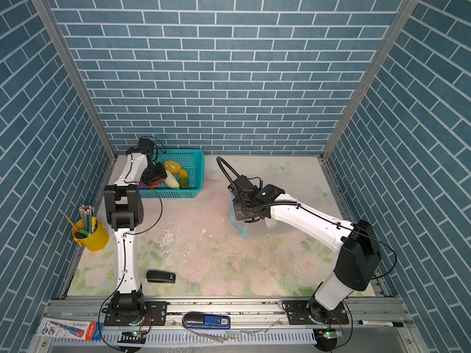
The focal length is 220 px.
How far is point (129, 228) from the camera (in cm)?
64.7
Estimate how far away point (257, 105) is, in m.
1.033
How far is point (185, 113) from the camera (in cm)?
106.6
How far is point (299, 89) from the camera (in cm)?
96.9
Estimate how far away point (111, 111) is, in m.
1.053
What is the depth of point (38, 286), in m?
0.729
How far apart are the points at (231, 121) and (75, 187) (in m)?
0.757
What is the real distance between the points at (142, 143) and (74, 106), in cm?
34.4
